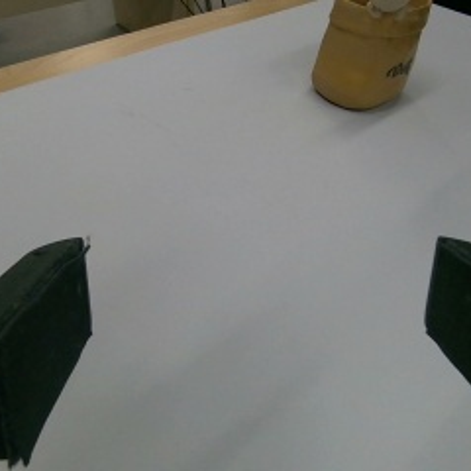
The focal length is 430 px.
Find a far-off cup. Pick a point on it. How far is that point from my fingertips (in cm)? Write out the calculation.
Where the fingertips would meet: at (250, 263), depth: about 11.4 cm
Far-off cup: at (371, 52), depth: about 32.0 cm
Forward = object depth - fingertip depth = 32.0 - 11.4 = 20.6 cm
Right of the fingertips: about 10.9 cm
Down from the fingertips: about -14.6 cm
Total distance = sqrt(forward^2 + right^2 + down^2) = sqrt(20.6^2 + 10.9^2 + (-14.6)^2) = 27.5 cm
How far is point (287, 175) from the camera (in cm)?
29.4
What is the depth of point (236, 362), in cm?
19.8
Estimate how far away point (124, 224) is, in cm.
25.9
